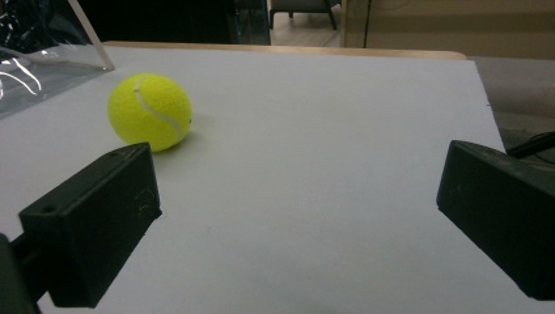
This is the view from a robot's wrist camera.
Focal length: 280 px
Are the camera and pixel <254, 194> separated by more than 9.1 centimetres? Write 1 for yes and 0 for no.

1

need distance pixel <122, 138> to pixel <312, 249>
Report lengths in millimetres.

175 millimetres

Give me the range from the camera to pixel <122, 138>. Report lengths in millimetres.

231 millimetres

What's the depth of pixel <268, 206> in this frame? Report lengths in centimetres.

18.9 centimetres

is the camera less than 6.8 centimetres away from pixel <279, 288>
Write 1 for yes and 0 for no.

0

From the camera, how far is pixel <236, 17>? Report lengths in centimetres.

153.8 centimetres

